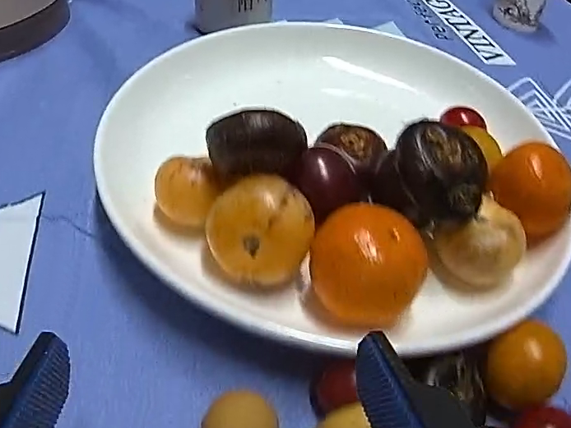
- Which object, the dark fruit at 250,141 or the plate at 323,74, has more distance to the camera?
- The plate
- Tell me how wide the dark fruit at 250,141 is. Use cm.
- Roughly 2.5 centimetres
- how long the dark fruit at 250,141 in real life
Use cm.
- Roughly 4.0 centimetres
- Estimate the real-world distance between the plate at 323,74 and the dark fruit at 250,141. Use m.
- Roughly 0.170 metres
